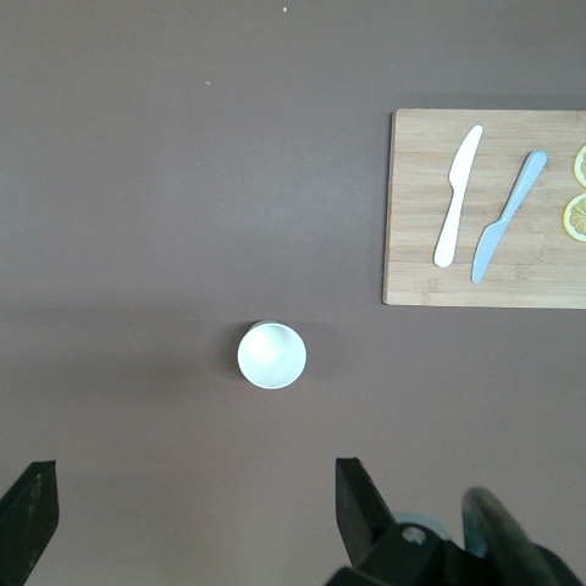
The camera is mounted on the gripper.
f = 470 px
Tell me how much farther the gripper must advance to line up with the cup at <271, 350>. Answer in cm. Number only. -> 42.2
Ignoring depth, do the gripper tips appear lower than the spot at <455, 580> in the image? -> no
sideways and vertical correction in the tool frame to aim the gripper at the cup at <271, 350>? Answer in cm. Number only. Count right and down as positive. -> 7.0, 5.9
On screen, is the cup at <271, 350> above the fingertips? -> yes
